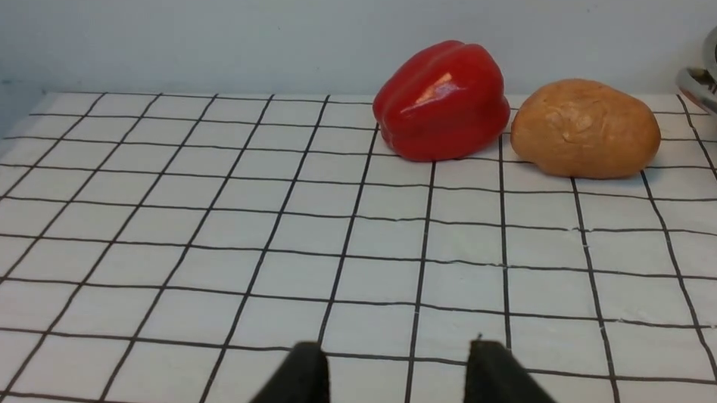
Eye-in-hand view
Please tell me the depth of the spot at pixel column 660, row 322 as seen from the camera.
Looks like 12.1 in.
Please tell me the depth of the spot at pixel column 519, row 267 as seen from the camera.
Looks like 13.6 in.
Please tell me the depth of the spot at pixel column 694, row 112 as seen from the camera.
Looks like 18.4 in.
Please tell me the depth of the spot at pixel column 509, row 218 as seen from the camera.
Looks like 15.0 in.
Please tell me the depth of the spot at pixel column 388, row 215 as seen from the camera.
Looks like 15.5 in.
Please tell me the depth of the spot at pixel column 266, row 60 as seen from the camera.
Looks like 20.9 in.
